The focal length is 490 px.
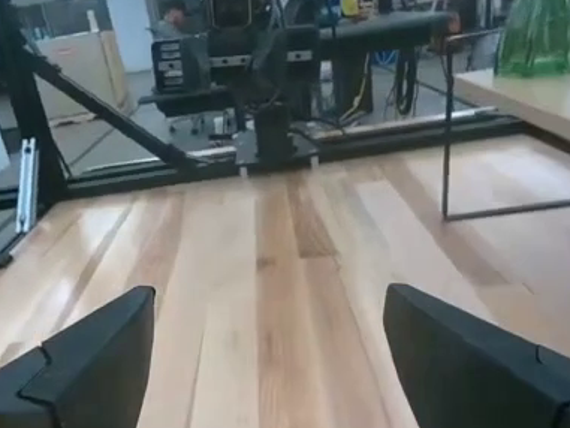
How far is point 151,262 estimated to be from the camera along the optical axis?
0.516 m

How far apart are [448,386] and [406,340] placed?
1.4cm

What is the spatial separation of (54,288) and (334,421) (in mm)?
336

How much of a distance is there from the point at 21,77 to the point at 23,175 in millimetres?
145

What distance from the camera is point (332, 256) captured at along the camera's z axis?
1.598ft

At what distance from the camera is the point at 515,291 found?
40.6 centimetres

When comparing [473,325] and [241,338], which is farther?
[241,338]

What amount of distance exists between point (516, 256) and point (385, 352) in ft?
0.576

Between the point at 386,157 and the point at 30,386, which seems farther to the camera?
the point at 386,157

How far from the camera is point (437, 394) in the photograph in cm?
8.9

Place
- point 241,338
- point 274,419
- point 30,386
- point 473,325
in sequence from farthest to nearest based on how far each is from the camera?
point 241,338
point 274,419
point 473,325
point 30,386

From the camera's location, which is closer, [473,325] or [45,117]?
[473,325]

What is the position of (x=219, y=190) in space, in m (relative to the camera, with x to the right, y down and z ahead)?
(-0.097, -0.034, 0.702)

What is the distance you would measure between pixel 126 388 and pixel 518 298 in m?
0.376

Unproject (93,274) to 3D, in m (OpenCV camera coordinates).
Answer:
(-0.207, 0.066, 0.504)

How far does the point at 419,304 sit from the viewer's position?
3.79 inches

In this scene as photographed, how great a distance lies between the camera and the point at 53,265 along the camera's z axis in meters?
0.539

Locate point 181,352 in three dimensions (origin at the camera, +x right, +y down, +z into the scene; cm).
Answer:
(-8.1, 10.8, 37.1)

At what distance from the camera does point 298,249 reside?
1.667 feet

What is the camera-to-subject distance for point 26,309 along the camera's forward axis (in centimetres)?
45.3

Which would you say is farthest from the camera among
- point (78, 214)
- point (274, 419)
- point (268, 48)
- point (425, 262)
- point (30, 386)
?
point (78, 214)

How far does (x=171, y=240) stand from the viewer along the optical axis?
56.2 centimetres

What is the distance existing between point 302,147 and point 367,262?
1.063ft
